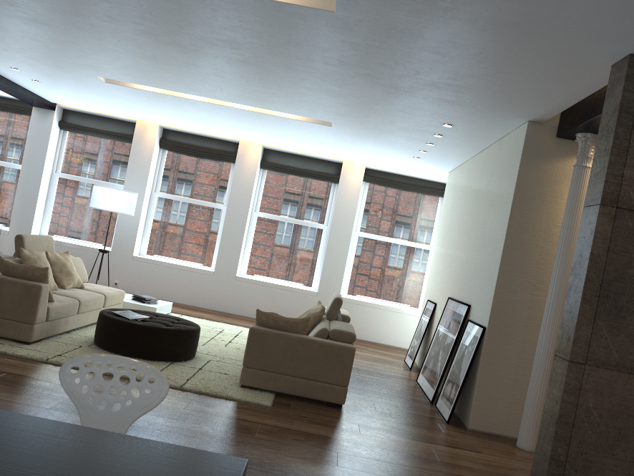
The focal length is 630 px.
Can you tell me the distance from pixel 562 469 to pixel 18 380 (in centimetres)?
390

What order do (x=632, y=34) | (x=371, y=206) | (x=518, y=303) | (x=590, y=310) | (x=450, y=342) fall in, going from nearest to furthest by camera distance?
1. (x=632, y=34)
2. (x=590, y=310)
3. (x=518, y=303)
4. (x=450, y=342)
5. (x=371, y=206)

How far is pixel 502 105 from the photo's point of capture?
225 inches

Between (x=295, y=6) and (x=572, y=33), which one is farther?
(x=295, y=6)

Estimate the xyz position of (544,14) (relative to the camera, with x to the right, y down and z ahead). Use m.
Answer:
(1.32, -1.29, 3.70)

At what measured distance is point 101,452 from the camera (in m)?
1.77

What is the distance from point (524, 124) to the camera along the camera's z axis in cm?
615

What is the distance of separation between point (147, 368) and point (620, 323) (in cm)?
296

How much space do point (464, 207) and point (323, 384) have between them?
356 centimetres

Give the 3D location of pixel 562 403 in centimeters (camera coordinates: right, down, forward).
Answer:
(155, 104, 396)

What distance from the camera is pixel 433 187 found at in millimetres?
11331

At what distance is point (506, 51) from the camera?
4.39 metres

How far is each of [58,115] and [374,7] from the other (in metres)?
8.80

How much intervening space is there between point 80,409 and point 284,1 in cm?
301

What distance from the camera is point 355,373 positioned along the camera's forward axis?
777 cm

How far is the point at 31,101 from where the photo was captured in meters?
10.6

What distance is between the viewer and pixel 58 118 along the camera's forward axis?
11362 millimetres

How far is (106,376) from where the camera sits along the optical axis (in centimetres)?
540

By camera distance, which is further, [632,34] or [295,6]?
[295,6]

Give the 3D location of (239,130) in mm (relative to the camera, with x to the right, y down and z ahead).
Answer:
(-1220, -1685, 10020)

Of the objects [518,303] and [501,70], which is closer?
[501,70]

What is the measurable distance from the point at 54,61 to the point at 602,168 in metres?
6.35

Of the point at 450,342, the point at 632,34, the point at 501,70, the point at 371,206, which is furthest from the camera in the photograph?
the point at 371,206
